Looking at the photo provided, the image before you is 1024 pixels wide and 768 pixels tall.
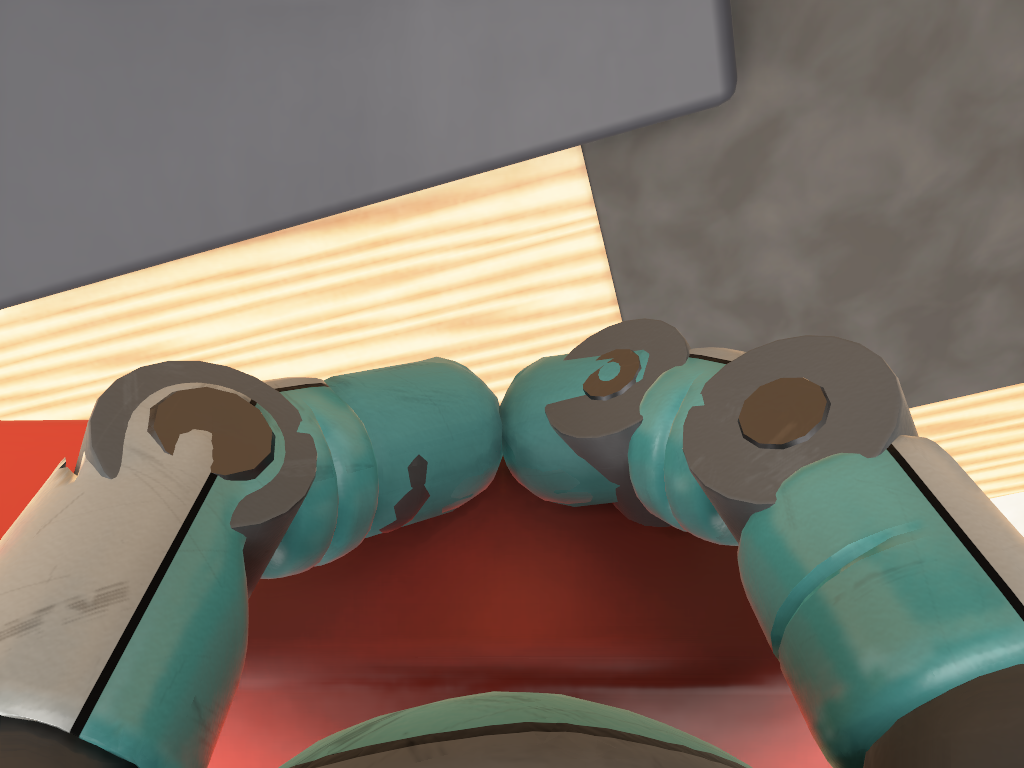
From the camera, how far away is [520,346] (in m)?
0.431

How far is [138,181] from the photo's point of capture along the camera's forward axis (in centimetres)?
33.4

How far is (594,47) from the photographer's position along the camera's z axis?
304 mm

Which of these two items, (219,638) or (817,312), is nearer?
(219,638)

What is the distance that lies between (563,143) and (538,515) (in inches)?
9.87

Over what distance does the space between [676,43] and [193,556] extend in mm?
294

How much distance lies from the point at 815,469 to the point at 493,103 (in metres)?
0.276

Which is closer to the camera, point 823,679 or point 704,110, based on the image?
point 823,679

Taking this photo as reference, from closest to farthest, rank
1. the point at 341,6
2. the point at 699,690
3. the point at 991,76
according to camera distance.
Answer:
the point at 699,690, the point at 341,6, the point at 991,76

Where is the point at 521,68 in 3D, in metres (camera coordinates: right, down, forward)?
(0.004, -0.127, 0.308)

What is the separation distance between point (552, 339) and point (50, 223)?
0.250 m

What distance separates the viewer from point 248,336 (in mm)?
418

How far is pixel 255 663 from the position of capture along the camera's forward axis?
9.6 cm

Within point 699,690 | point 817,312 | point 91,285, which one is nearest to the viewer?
point 699,690

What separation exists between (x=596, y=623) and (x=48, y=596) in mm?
62

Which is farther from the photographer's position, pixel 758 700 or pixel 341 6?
pixel 341 6

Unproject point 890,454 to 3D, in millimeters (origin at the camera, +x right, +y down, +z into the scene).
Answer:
(35, 7, 72)

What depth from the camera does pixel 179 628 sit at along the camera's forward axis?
6.4 centimetres

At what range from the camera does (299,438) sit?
8.6 centimetres

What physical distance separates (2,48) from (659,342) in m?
0.318

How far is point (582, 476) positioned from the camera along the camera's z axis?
0.104m

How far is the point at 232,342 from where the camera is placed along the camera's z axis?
1.380 ft

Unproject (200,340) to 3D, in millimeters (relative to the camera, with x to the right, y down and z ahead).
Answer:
(-170, -24, 419)
